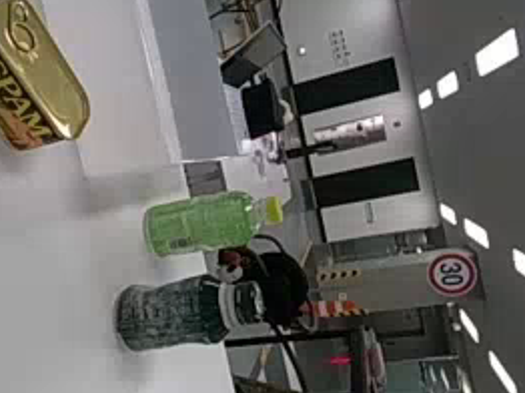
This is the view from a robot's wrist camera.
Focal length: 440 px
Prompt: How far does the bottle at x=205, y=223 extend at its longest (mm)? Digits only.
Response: 155

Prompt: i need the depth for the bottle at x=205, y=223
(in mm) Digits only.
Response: 477

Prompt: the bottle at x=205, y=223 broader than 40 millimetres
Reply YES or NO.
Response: YES

